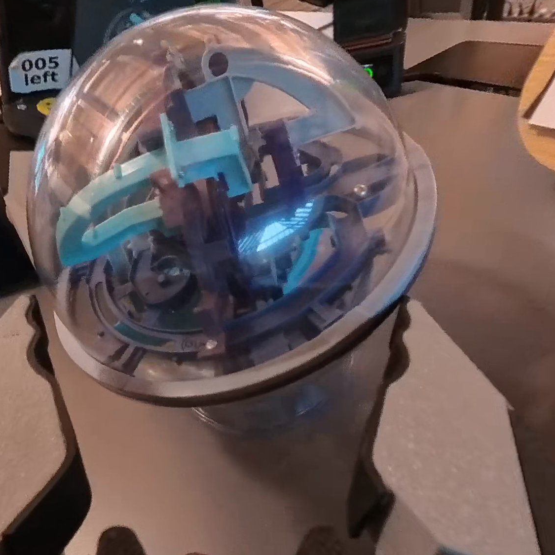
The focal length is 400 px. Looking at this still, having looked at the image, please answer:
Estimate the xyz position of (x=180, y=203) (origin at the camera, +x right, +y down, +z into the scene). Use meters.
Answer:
(-0.030, -0.021, 0.118)

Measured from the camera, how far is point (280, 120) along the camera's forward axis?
13.1 cm

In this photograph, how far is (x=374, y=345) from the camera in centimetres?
23.4

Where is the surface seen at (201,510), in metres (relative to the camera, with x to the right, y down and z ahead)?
(-0.036, 0.111, 0.172)

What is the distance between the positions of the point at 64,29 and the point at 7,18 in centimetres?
3.2

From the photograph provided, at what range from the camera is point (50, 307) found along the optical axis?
0.30m

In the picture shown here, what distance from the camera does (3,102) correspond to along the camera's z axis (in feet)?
0.86

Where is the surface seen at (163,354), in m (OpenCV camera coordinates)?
(-0.036, 0.024, 0.116)

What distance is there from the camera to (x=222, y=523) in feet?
0.55

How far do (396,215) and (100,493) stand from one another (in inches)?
7.38

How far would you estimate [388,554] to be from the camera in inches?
2.64

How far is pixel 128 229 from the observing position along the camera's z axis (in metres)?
0.12

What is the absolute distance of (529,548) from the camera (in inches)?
2.40

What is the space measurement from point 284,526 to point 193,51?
0.613 ft

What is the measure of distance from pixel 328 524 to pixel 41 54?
31.1cm

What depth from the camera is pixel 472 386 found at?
0.10 meters
